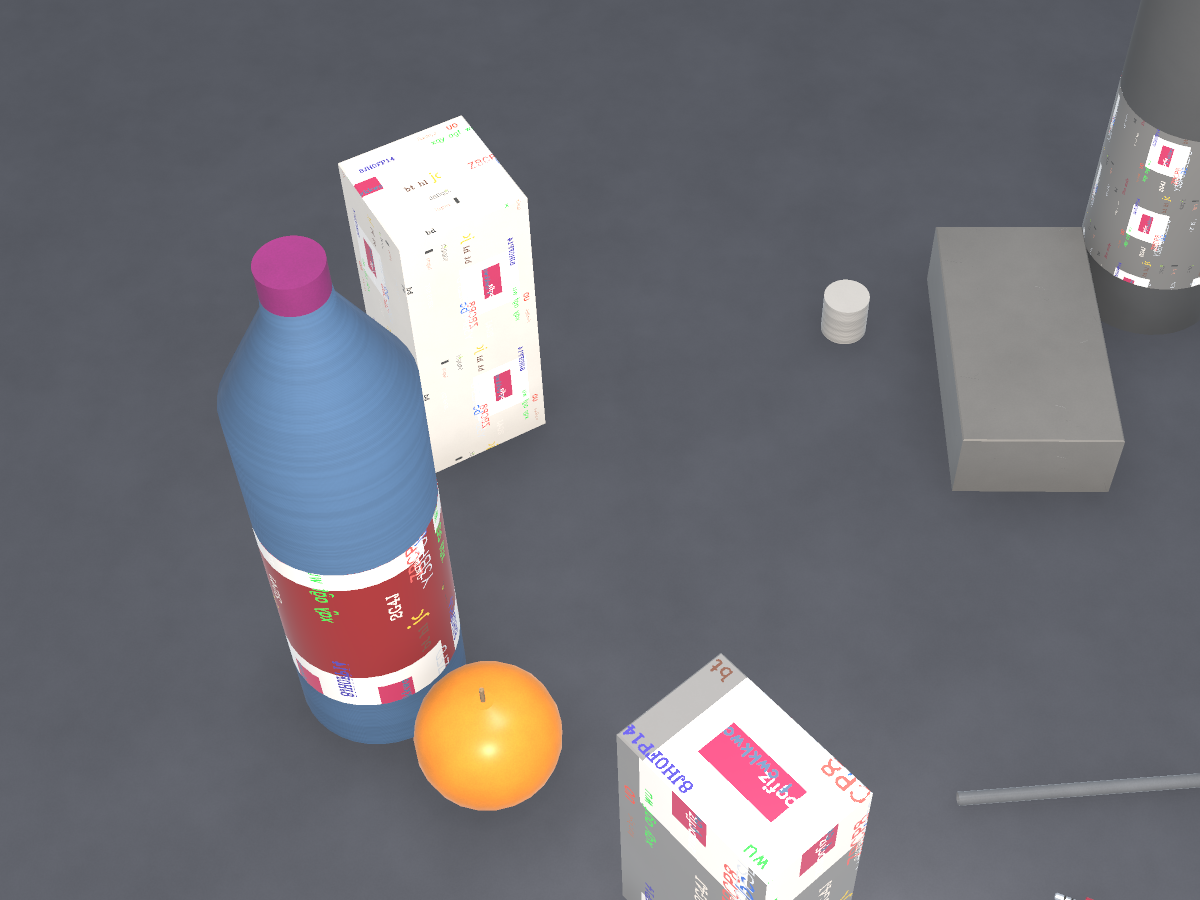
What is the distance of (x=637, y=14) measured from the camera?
128.6 centimetres

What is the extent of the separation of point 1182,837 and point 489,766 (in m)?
0.345

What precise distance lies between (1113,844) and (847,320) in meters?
0.351

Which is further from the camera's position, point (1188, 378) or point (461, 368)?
point (1188, 378)

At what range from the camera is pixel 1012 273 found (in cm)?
104.9

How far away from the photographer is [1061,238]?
3.498ft

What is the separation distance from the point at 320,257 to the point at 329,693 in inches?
10.69

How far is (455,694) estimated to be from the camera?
0.857m

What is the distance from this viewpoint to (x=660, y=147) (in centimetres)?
119.6

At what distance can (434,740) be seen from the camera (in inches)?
33.56

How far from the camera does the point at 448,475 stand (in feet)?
3.365

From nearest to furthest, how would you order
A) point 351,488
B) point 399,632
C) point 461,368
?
1. point 351,488
2. point 399,632
3. point 461,368

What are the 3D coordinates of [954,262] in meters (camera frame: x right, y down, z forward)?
(0.213, -0.112, 1.056)

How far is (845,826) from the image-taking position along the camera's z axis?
28.27 inches

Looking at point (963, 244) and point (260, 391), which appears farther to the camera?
point (963, 244)

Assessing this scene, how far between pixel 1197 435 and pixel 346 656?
0.516m

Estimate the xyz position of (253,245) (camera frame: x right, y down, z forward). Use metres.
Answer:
(-0.226, -0.133, 1.148)
